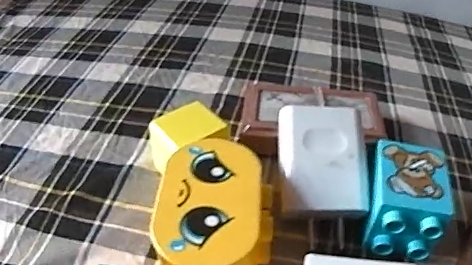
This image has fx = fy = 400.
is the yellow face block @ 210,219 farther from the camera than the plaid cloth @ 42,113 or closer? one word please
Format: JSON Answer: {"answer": "closer"}
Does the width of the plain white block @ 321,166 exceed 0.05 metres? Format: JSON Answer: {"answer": false}
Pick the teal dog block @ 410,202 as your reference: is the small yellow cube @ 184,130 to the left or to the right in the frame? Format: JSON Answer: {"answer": "left"}
